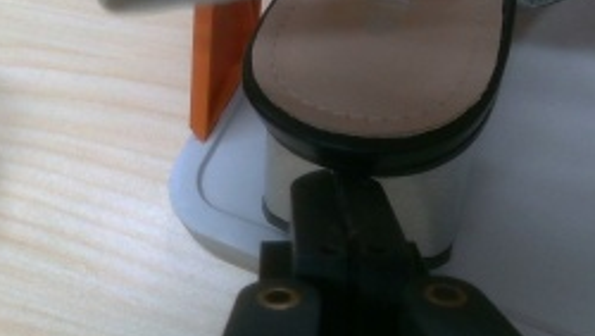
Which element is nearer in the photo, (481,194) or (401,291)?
(401,291)

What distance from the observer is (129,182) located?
17.8 cm

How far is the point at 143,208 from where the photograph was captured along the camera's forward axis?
0.17 meters

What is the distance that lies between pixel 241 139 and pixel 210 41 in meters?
0.03

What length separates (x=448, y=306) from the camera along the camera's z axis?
6.9cm

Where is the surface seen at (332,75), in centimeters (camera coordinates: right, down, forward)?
(0.6, -1.7, 9.6)

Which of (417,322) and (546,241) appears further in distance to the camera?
(546,241)

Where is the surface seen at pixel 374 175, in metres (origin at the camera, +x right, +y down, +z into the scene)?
(0.014, 0.001, 0.094)

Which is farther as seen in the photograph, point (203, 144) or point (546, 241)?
point (203, 144)

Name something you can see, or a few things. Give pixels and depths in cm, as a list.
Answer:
- silver block-heeled sandal (377, 70): 9.5 cm

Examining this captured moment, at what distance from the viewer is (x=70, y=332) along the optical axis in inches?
6.10

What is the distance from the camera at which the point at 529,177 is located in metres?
0.15

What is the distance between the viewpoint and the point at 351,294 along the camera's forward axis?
0.252ft

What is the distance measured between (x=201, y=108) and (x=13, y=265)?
8.3 cm

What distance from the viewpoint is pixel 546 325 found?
0.13 metres

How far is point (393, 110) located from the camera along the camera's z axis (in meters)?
0.09

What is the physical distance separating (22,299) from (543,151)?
166mm

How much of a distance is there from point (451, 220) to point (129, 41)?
0.15 metres
